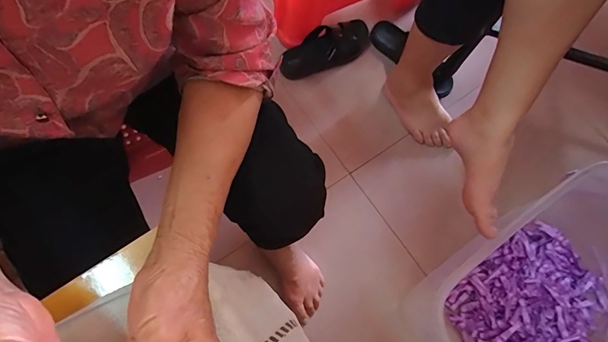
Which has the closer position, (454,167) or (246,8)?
(246,8)

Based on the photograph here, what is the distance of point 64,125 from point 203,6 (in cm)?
17.0

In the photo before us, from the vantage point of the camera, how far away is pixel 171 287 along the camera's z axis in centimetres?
26.0

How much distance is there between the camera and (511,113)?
0.58m

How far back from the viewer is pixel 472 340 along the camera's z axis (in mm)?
776

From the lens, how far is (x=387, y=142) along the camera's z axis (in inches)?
35.77

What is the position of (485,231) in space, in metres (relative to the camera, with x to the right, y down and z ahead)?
(0.290, 0.097, 0.605)

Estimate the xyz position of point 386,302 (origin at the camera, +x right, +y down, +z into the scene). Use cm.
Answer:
(17.9, 28.6, 81.5)

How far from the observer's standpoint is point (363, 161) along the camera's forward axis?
89.5cm

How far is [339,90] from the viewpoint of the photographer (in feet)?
3.12

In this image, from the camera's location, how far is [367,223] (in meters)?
0.86

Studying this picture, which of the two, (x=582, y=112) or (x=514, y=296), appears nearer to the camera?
(x=514, y=296)

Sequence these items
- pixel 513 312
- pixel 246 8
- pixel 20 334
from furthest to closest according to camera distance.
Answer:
pixel 513 312
pixel 246 8
pixel 20 334

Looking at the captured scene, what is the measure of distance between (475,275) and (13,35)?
858mm

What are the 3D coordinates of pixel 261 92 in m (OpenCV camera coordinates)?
(-0.043, -0.079, 0.375)

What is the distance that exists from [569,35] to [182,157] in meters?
0.50

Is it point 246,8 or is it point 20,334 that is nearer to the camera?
point 20,334

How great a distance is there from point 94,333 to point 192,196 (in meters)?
0.14

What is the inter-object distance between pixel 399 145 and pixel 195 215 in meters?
0.68

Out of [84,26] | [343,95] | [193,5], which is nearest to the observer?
[84,26]

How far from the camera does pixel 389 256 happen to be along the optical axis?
2.761 ft

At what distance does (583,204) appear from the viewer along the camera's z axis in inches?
35.54

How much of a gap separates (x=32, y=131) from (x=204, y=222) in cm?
17.7
